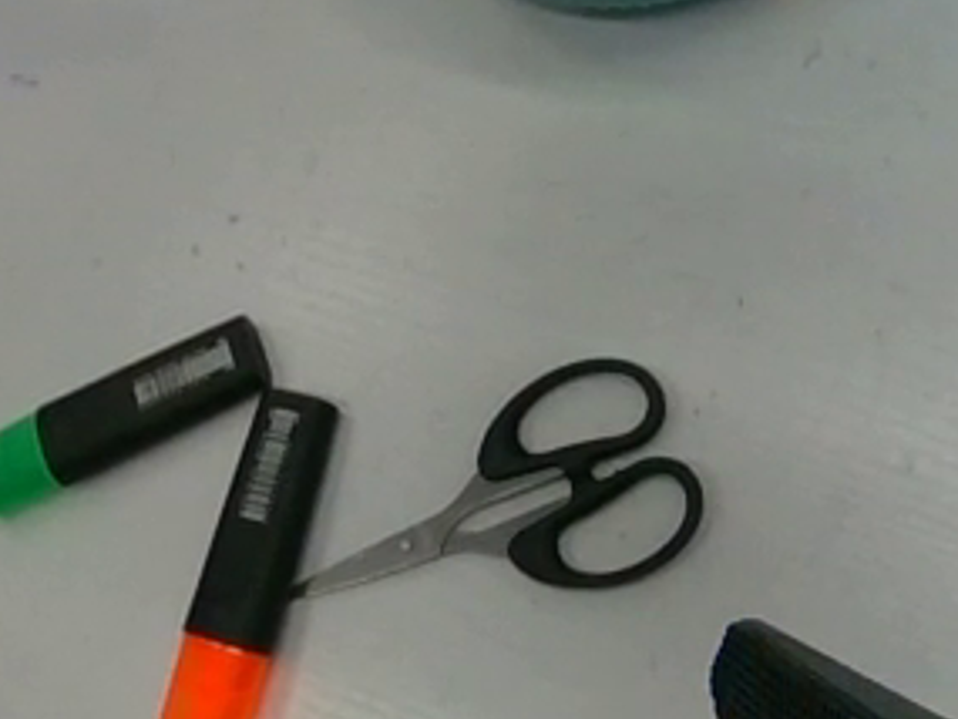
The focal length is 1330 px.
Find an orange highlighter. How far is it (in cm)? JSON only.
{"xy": [240, 599], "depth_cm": 36.2}
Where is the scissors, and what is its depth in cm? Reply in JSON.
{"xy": [509, 468], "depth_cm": 34.7}
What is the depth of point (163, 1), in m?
0.434
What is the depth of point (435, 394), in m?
0.365
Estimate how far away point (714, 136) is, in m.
0.346
